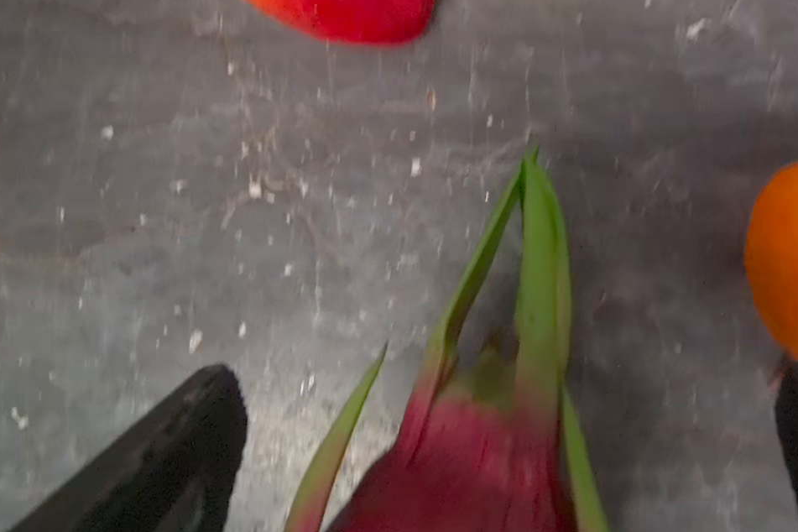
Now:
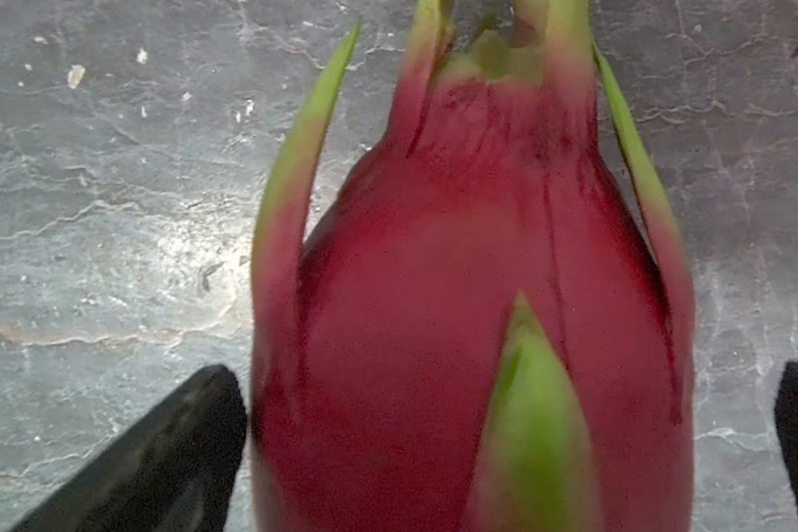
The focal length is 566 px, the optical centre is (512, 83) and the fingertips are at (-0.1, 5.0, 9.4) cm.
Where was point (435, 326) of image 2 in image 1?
out of view
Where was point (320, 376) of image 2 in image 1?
out of view
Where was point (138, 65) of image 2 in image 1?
[238, 338]
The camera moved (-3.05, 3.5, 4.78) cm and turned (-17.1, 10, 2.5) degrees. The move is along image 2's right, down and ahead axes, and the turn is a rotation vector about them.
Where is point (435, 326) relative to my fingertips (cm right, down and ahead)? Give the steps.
Match in image 1: out of view, so can't triangulate
Depth by eye ≈ 8.6 cm
Right of the camera ≈ -1.2 cm
Down from the camera ≈ 3.5 cm
Offset = (right, down, depth) - fingertips = (-1.2, 3.5, 8.6) - (-0.1, 5.0, 9.4) = (-1.1, -1.5, -0.8) cm
Would closing now pinch that exact spot? maybe
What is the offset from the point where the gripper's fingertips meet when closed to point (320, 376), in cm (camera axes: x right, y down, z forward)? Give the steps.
Match in image 1: out of view, so can't triangulate
Depth by eye ≈ 8.6 cm
Right of the camera ≈ -2.9 cm
Down from the camera ≈ 4.2 cm
Offset = (right, down, depth) - fingertips = (-2.9, 4.2, 8.6) - (-0.1, 5.0, 9.4) = (-2.8, -0.8, -0.8) cm
Would closing now pinch that exact spot? maybe
